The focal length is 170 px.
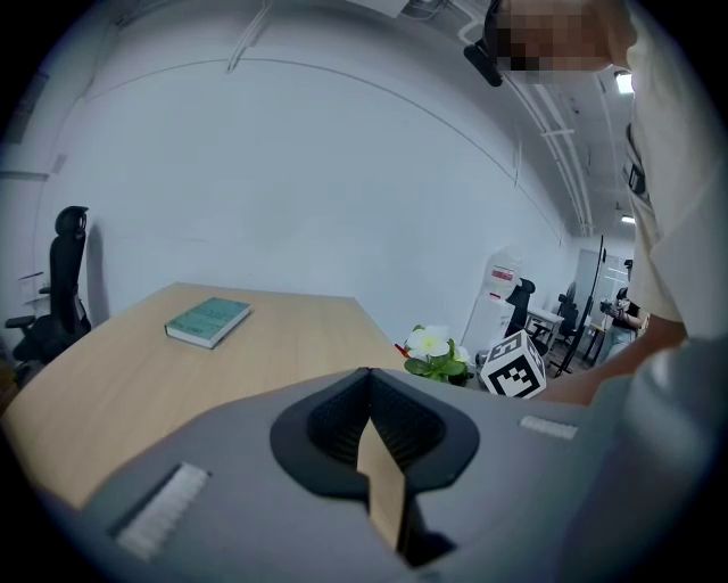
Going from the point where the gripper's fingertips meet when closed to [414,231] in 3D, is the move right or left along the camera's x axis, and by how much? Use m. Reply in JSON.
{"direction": "right", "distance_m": 0.297}

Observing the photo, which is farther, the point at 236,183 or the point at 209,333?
the point at 236,183

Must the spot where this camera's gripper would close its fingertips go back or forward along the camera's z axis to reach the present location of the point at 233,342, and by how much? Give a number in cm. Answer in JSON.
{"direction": "forward", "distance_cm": 28.0}

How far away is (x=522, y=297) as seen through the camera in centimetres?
164.6

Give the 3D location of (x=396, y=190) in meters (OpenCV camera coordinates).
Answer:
(0.177, -0.580, 0.920)

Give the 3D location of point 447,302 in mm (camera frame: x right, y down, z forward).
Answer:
(663, 102, 1324)

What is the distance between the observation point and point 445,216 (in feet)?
3.561

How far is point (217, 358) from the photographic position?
318mm

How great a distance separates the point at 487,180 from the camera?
113.6cm

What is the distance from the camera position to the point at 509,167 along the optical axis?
3.924 ft

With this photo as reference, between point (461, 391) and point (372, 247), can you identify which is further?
point (372, 247)

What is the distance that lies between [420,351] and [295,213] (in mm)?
840

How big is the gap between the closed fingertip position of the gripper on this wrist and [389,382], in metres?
0.025

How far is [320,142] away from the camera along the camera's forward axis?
0.713 meters

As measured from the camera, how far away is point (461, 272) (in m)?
1.288

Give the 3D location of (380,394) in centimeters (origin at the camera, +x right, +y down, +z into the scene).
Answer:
(0.8, 5.9, 8.9)

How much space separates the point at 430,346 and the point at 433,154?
1253mm

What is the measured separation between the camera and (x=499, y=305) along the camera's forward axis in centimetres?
127.2

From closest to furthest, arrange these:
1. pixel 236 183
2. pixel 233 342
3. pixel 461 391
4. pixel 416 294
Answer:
1. pixel 461 391
2. pixel 233 342
3. pixel 236 183
4. pixel 416 294

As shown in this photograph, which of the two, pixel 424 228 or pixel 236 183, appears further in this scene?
pixel 424 228

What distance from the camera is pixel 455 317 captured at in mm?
1428

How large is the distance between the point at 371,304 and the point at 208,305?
831 millimetres

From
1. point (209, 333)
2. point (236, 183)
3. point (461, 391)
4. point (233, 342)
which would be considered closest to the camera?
point (461, 391)

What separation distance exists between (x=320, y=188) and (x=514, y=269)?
161.8 centimetres

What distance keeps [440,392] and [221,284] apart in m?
1.036

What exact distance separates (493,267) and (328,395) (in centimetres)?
175.8

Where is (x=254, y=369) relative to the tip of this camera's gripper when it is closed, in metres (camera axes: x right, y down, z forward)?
(-0.258, 0.125, 0.217)
